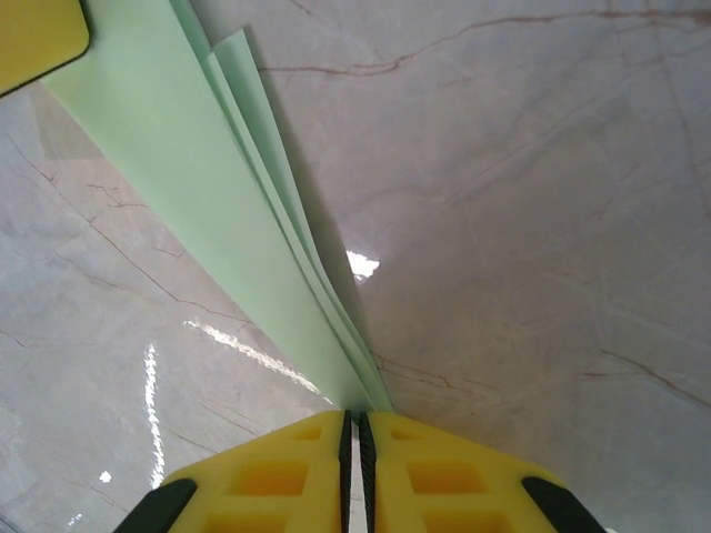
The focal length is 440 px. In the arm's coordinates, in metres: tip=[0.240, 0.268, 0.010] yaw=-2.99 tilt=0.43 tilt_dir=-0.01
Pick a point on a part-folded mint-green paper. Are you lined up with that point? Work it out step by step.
Part-folded mint-green paper: pixel (173, 108)
Where the gripper would land: (360, 427)
Error right in the picture ≈ -0.039 m
Error up in the picture ≈ 0.065 m
Picture right, in the arm's axes = (cos(yaw), sin(yaw)) = (cos(-2.99), sin(-2.99)) = (-0.989, -0.151)
Picture up, in the arm's axes = (-sin(yaw), cos(yaw)) = (0.151, -0.989)
Move = error right · picture right + error up · picture up = -0.039 · (-0.989, -0.151) + 0.065 · (0.151, -0.989) = (0.048, -0.058) m
Target = tip + move = (0.240, 0.268) + (0.048, -0.058) = (0.288, 0.210) m
Length of the move = √(0.048² + (-0.058)²) = 0.075 m
Lined up (within 0.02 m)? 0.075 ≥ 0.02, so no
